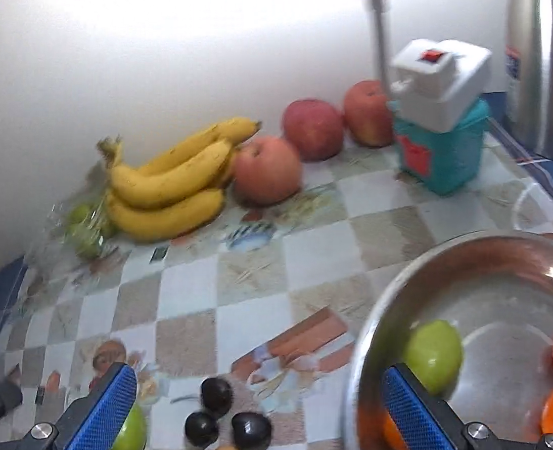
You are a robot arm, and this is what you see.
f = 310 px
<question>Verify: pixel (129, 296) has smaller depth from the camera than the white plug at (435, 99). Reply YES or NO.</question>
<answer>NO</answer>
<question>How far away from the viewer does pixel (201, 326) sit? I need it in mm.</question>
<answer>256 millimetres or so.</answer>
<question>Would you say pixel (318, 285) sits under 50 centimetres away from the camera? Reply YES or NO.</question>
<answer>YES</answer>
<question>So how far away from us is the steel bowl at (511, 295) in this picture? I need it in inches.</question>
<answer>It's roughly 7.3 inches from the lens.</answer>
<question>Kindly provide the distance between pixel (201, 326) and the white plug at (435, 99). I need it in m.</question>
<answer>roughly 0.265 metres</answer>
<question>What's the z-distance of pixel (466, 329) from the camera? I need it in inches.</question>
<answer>Looks like 7.3 inches.</answer>
